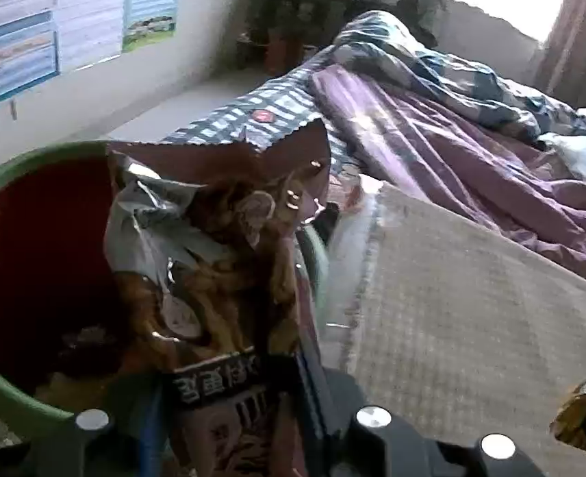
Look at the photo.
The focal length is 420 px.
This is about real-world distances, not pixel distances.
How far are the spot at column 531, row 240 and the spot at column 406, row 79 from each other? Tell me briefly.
Roughly 0.86 m in a straight line.

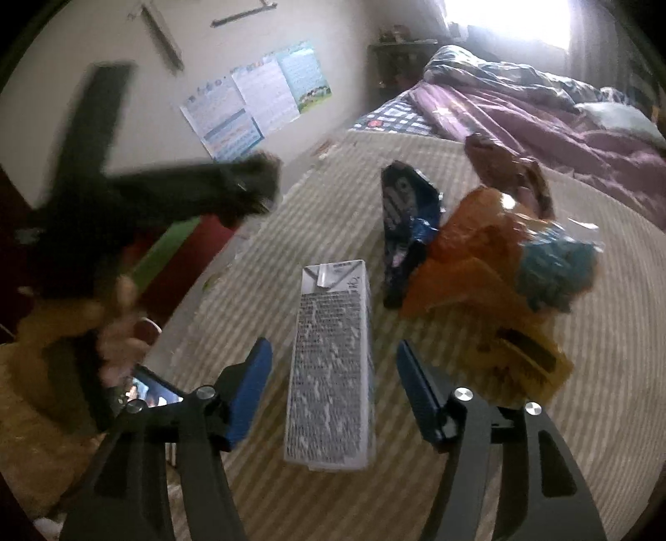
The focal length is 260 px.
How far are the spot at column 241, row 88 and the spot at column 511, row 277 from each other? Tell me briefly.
Roughly 1.80 m in a straight line.

